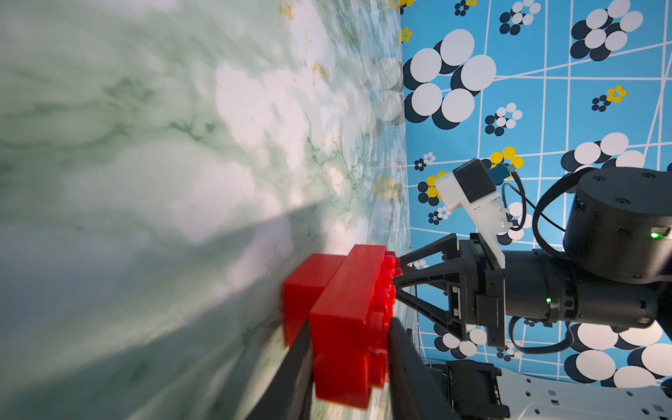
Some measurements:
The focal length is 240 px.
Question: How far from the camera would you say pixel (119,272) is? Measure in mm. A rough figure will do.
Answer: 51mm

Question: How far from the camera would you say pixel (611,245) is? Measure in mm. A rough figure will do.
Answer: 164mm

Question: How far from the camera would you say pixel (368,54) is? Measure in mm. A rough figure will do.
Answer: 257mm

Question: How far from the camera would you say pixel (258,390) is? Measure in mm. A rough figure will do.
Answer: 89mm

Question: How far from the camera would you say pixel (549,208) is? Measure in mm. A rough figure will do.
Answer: 578mm

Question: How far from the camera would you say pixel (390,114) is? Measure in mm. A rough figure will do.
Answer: 395mm

